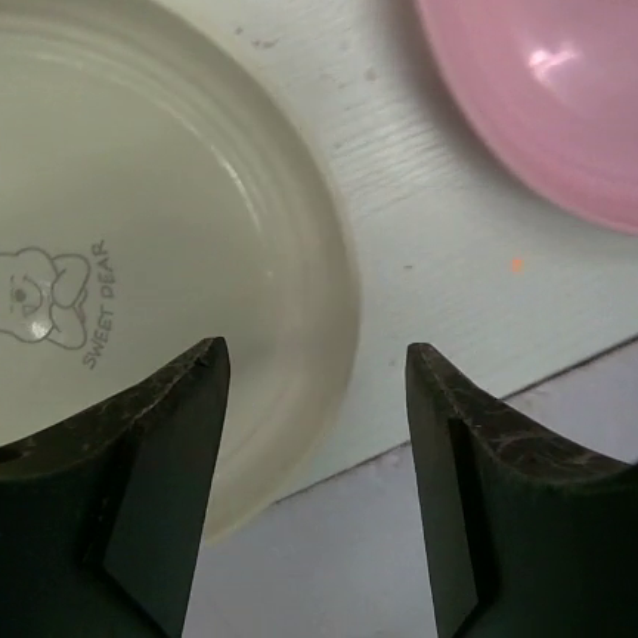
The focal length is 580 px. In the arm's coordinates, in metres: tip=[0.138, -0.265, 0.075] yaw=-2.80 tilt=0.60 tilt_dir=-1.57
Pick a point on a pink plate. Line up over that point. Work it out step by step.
Pink plate: at (634, 65)
Going straight down, the gripper lands at: (287, 289)
Gap right in the picture ≈ 0.115 m
Gap up in the picture ≈ 0.073 m
Picture right, in the arm's axes = (cos(yaw), sin(yaw)) = (cos(-2.80), sin(-2.80)) = (-0.942, -0.335)
Picture up, in the arm's axes = (-sin(yaw), cos(yaw)) = (0.335, -0.942)
Move = gap right × picture right + gap up × picture up = 0.115 × (-0.942, -0.335) + 0.073 × (0.335, -0.942) = (-0.084, -0.107) m
Goal = tip + move = (0.138, -0.265) + (-0.084, -0.107) = (0.054, -0.372) m
Distance to move = √((-0.084)² + (-0.107)²) = 0.136 m
Lined up before the move (within 0.02 m)? 0.136 ≥ 0.02, so no
